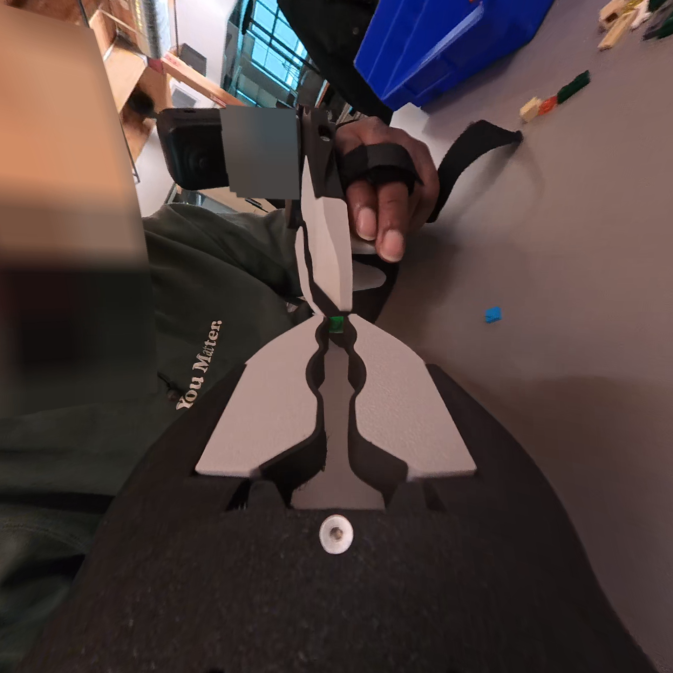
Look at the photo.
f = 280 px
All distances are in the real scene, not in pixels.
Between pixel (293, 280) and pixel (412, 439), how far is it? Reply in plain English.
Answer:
About 402 mm apart.
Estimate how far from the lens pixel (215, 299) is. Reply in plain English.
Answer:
The depth is 367 mm.
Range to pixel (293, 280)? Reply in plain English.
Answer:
Estimated at 446 mm.
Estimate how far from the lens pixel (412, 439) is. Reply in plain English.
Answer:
71 mm.
